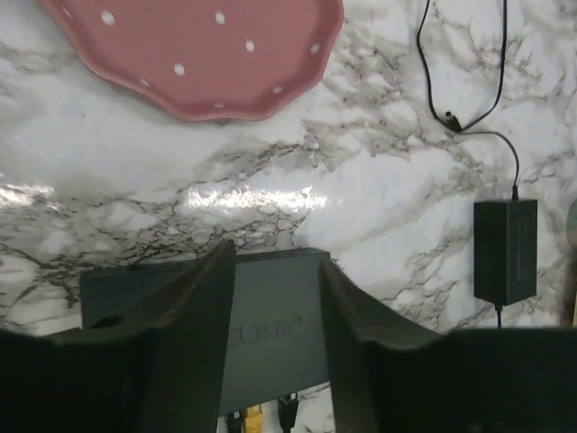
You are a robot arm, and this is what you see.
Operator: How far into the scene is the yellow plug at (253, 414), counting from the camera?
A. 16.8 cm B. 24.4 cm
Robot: B
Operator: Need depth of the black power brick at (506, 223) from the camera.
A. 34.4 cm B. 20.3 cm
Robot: A
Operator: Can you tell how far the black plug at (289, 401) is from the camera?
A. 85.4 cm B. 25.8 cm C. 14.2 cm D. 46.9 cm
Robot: B
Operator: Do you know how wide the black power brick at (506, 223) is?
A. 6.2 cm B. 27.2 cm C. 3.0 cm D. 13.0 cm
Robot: A
